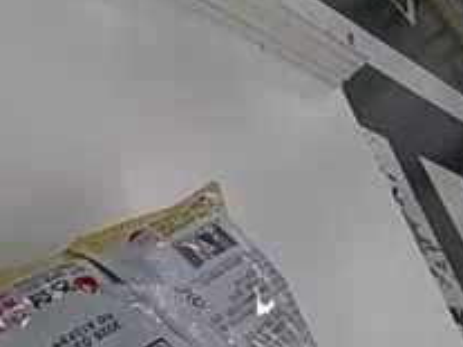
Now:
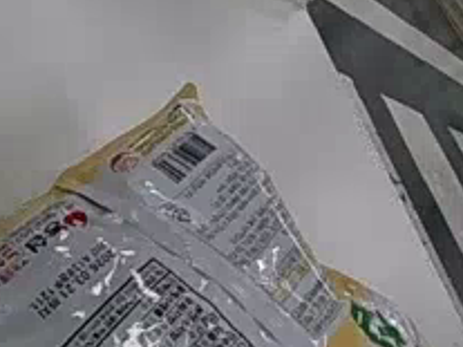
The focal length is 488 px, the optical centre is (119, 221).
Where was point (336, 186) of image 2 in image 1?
[375, 296]
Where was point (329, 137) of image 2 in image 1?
[367, 235]
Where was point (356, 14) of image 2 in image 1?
[393, 74]
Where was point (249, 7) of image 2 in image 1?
[281, 89]
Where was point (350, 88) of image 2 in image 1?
[385, 149]
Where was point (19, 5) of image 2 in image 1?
[25, 99]
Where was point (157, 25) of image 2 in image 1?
[179, 115]
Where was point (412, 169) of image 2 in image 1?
[451, 231]
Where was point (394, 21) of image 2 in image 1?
[432, 81]
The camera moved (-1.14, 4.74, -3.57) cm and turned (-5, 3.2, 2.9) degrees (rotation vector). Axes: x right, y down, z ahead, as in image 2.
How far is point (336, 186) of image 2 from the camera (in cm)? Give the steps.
In image 1: (375, 296)
Lens distortion: small
Without the rotation = (375, 296) rotated by (5, -3.2, -2.9) degrees = (342, 240)
Parallax in y = 240 - 186 = 54 px
Pixels from centre = 240 - 221 = 19 px
Depth = (focal length * move down - pixels from centre * move ahead) / parallax = (488 * 4.74 - 19 * (-3.57)) / 54 = (2313.12 - (-67.83)) / 54 = 2380.95 / 54 = 44.1 cm
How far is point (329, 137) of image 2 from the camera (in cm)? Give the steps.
In image 1: (367, 235)
Lens distortion: small
Without the rotation = (367, 235) rotated by (5, -3.2, -2.9) degrees = (333, 181)
Parallax in y = 181 - 137 = 44 px
Pixels from centre = 181 - 221 = -40 px
Depth = (focal length * move down - pixels from centre * move ahead) / parallax = (488 * 4.74 - (-40) * (-3.57)) / 44 = (2313.12 - 142.8) / 44 = 2170.32 / 44 = 49.3 cm
